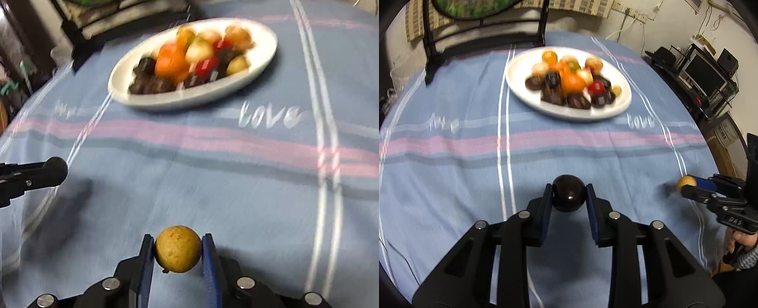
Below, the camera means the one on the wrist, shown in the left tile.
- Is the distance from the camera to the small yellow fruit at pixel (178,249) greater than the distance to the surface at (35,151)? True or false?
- false
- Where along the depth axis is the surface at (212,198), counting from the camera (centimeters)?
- 18.4 cm
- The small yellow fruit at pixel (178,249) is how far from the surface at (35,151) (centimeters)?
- 35.6 cm
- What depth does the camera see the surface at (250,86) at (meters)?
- 0.256 m
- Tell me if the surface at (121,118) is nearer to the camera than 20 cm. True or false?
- false
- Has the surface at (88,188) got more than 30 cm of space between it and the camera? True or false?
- false
